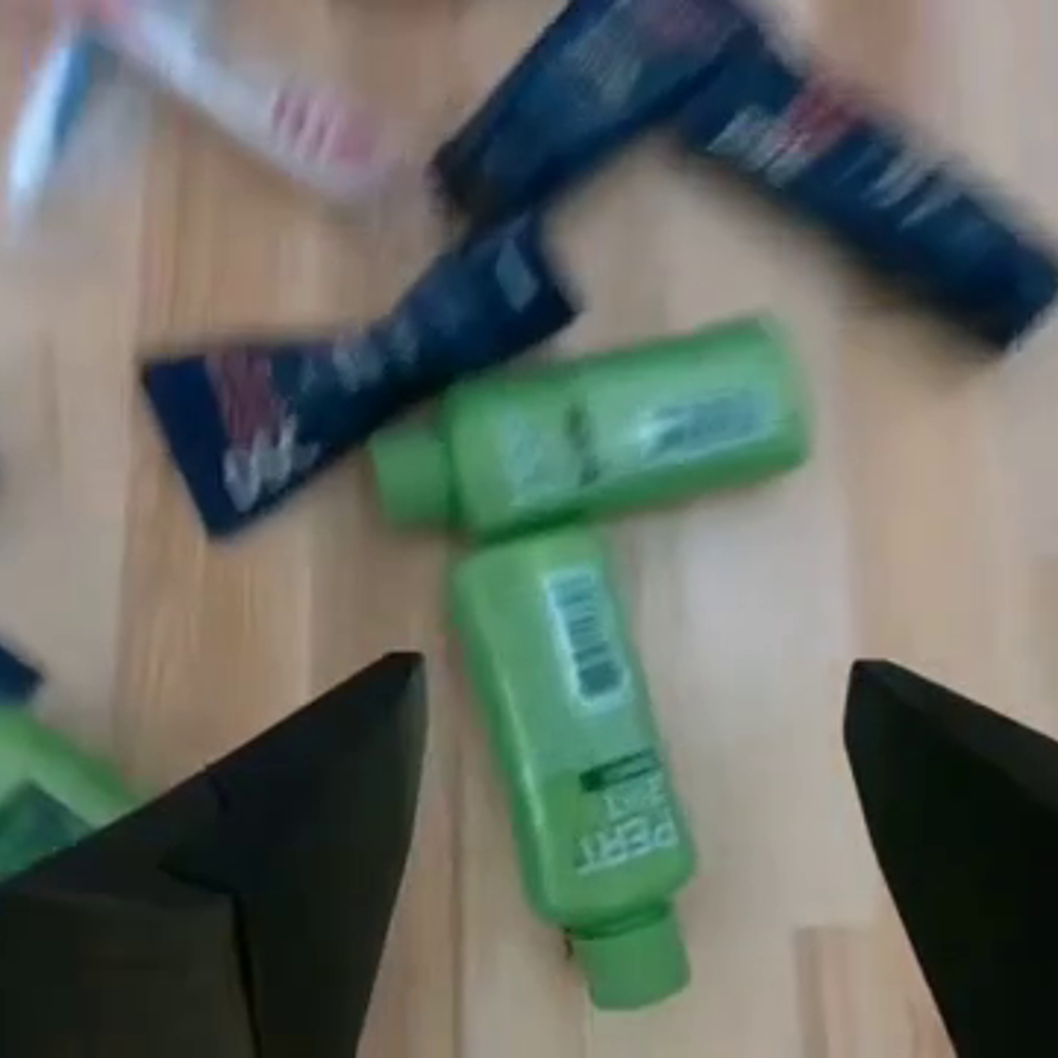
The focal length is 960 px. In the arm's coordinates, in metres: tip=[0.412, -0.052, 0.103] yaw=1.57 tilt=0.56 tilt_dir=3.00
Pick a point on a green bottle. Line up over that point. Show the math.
Green bottle: pixel (601, 833)
Where the gripper would land: (563, 706)
Error right in the image: about 0.008 m
Error up in the image: about -0.025 m
Image right, in the arm's axes = (cos(yaw), sin(yaw)) = (cos(1.57), sin(1.57)) = (0.001, 1.000)
Image up, in the arm's axes = (-sin(yaw), cos(yaw)) = (-1.000, 0.001)
Move = error right * image right + error up * image up = 0.008 * (0.001, 1.000) + (-0.025) * (-1.000, 0.001) = (0.025, 0.008) m
Target = tip + move = (0.412, -0.052) + (0.025, 0.008) = (0.437, -0.044) m
Distance to move = sqrt(0.025^2 + 0.008^2) = 0.026 m
Already lined up (within 0.02 m)? 0.026 >= 0.02, so no
